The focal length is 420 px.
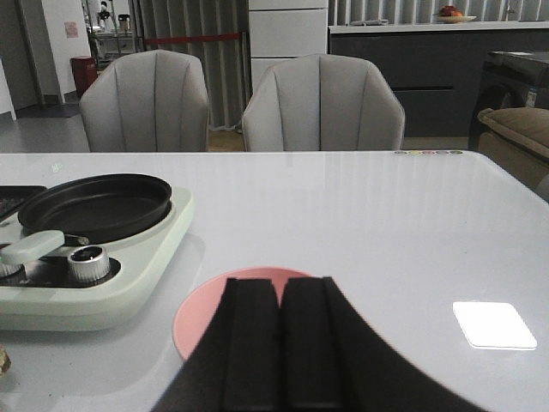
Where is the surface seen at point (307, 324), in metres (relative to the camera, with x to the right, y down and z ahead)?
(0.008, 0.029, 0.095)

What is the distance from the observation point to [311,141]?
4.407 feet

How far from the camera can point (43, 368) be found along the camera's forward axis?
1.187 feet

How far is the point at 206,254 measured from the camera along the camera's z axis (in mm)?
530

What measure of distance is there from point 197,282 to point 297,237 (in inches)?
6.11

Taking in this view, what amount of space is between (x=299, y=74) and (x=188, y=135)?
48.8 centimetres

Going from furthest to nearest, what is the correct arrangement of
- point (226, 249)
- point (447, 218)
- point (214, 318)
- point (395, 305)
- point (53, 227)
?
point (447, 218)
point (226, 249)
point (53, 227)
point (395, 305)
point (214, 318)

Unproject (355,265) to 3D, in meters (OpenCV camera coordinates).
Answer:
(0.099, 0.082, 0.499)

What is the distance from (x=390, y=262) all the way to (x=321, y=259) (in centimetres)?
8.2

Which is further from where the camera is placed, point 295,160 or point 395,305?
point 295,160

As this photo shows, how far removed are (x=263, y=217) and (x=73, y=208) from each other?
10.05 inches

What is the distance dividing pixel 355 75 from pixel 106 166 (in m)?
0.787

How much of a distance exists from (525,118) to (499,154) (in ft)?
0.484

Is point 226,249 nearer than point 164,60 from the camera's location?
Yes

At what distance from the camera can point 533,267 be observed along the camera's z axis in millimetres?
486

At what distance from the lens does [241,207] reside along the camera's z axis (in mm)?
662

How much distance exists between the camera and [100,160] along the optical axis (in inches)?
35.59

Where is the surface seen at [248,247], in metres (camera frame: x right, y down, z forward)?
(-0.030, 0.066, 0.544)

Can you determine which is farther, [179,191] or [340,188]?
[340,188]

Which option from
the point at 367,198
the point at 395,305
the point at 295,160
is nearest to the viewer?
the point at 395,305

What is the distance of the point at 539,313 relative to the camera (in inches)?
16.17

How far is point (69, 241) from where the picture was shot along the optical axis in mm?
430

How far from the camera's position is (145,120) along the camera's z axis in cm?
163.9
